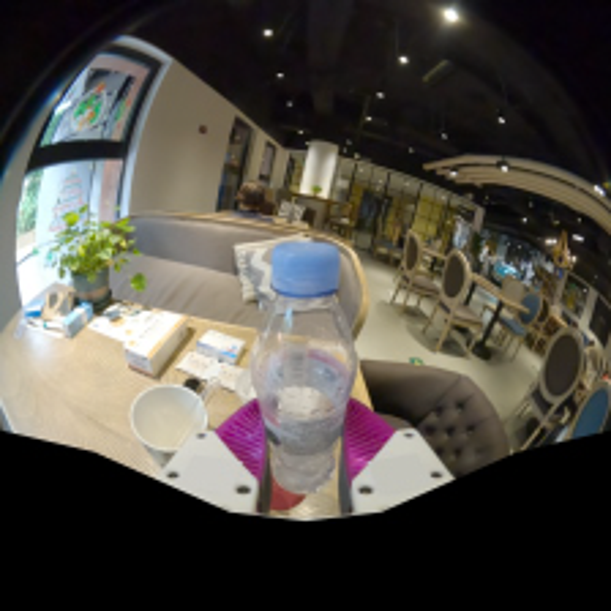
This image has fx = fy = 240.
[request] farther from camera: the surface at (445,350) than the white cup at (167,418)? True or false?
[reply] True.
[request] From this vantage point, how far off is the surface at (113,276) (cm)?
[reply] Estimated at 102.9cm.
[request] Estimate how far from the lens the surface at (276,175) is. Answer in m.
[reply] Its depth is about 5.621m.
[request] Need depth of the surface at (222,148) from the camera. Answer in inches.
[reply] Estimated at 108.0in.
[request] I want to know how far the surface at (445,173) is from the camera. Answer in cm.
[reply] The depth is 433.6cm.
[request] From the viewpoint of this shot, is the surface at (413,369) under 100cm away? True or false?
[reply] True.
